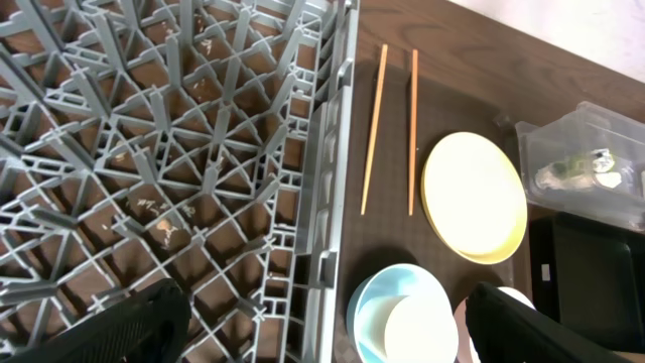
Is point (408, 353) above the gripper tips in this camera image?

no

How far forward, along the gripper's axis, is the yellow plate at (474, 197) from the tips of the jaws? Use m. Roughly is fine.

about 0.34 metres

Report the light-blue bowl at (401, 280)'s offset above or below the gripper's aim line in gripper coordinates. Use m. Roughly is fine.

down by 0.18 metres

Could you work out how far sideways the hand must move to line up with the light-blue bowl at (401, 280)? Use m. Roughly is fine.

right by 0.08 metres

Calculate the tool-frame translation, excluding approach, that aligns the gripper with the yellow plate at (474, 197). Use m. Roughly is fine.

right by 0.21 metres, down by 0.15 metres

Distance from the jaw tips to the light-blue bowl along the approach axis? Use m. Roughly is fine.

about 0.20 metres

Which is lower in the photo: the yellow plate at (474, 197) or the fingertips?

the fingertips

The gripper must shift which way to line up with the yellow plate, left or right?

right

